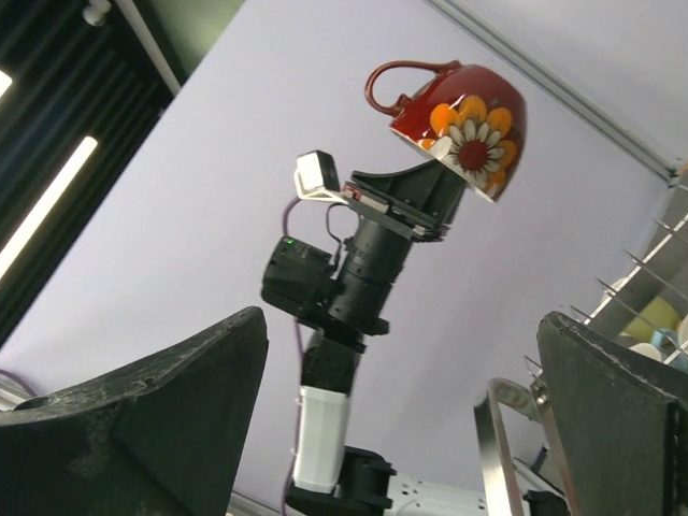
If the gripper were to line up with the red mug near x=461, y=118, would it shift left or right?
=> Right
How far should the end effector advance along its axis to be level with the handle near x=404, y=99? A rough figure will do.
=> 24 centimetres
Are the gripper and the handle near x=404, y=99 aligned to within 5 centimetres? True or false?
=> False
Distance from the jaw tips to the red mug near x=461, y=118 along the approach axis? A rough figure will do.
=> 22 centimetres
